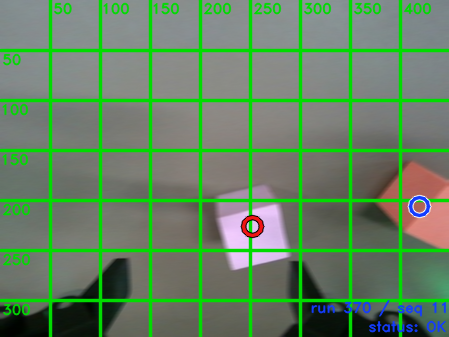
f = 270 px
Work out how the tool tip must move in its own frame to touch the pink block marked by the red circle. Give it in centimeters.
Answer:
3.5 to the right, 0.3 up and 9.2 forward
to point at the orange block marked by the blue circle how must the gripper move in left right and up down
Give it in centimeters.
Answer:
20.5 to the right and 1.8 up
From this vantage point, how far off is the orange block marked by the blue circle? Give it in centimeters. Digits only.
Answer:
27.2
